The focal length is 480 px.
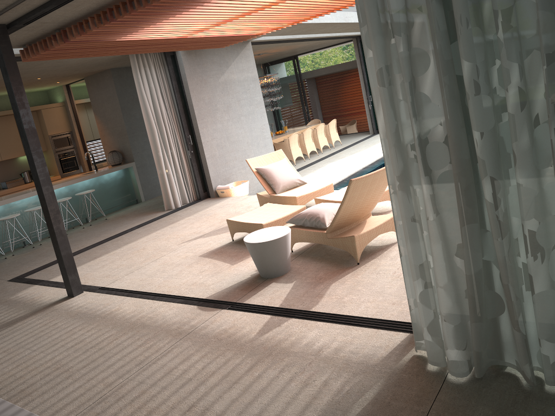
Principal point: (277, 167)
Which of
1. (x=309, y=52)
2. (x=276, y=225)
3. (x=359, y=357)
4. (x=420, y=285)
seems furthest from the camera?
(x=309, y=52)

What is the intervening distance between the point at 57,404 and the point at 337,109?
1945cm

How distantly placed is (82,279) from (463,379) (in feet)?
15.6

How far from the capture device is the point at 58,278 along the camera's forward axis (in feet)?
20.2

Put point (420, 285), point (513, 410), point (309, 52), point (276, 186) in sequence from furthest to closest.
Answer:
point (309, 52) → point (276, 186) → point (420, 285) → point (513, 410)

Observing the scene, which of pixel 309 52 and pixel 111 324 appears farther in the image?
pixel 309 52

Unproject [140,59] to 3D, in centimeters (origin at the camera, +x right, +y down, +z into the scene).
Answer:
(-247, -195, 864)

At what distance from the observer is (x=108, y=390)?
3194 mm

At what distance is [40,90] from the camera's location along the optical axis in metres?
11.5

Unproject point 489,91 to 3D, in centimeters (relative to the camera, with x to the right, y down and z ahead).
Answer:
(97, -35, 219)

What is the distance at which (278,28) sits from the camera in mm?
8344

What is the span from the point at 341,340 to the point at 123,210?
7706 mm

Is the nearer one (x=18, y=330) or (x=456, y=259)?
(x=456, y=259)

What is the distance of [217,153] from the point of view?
9.49m

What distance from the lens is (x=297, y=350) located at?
3.19 metres

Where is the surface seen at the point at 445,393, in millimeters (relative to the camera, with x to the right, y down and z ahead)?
(866, 1166, 2472)

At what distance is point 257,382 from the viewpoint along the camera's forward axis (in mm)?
2927

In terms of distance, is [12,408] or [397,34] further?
[12,408]

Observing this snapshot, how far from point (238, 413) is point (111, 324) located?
6.70 ft

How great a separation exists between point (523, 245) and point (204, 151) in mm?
7351

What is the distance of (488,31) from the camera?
2239 mm

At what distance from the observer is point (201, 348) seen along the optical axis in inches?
137

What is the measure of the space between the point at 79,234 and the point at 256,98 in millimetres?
4583
